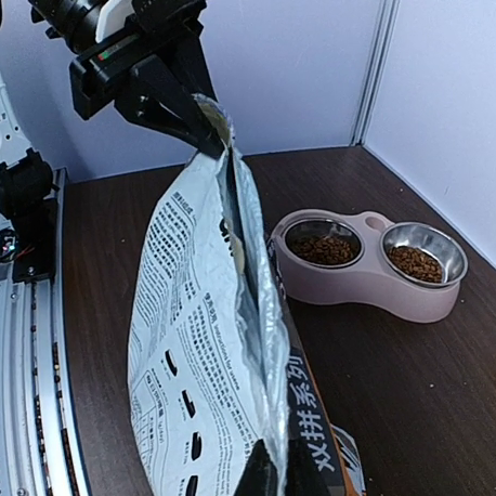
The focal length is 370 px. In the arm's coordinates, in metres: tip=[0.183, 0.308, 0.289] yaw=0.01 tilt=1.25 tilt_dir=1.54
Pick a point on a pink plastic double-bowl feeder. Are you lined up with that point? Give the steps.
Pink plastic double-bowl feeder: pixel (368, 278)
Spot straight below the gripper: (281, 453)
Error right in the picture ≈ 0.153 m
Error up in the picture ≈ 0.313 m
Picture right, in the arm's axes = (cos(yaw), sin(yaw)) = (cos(0.01), sin(0.01)) = (1.000, 0.010)
Picture up, in the arm's axes = (-sin(yaw), cos(yaw)) = (-0.010, 1.000)
Move = error right × picture right + error up × picture up = 0.153 × (1.000, 0.010) + 0.313 × (-0.010, 1.000) = (0.150, 0.315) m
Goal = tip + move = (0.183, 0.308) + (0.150, 0.315) = (0.333, 0.623) m
Distance to move = √(0.150² + 0.315²) = 0.349 m
Lined up (within 0.02 m)? 0.349 ≥ 0.02, so no
